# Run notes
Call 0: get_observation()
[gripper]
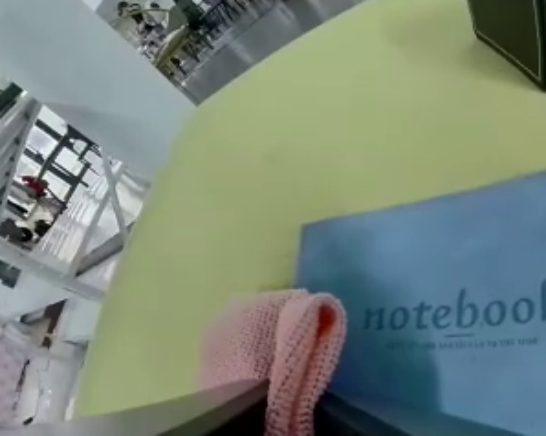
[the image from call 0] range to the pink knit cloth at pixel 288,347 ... 0.090 metres
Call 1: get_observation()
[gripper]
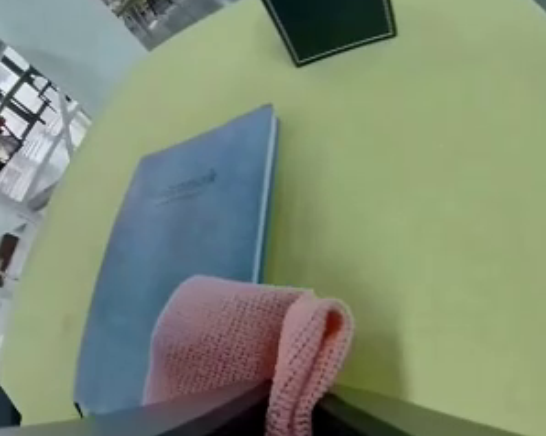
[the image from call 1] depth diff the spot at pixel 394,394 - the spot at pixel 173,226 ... -0.098 metres
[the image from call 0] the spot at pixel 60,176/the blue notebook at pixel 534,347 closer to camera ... the blue notebook at pixel 534,347
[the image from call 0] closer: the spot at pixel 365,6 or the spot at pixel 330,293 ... the spot at pixel 330,293
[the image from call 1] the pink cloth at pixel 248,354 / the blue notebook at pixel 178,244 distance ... 0.094 metres
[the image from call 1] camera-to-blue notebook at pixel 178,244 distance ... 0.177 metres
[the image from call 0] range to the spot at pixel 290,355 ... 0.089 metres
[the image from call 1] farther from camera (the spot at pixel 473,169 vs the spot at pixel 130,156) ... the spot at pixel 130,156
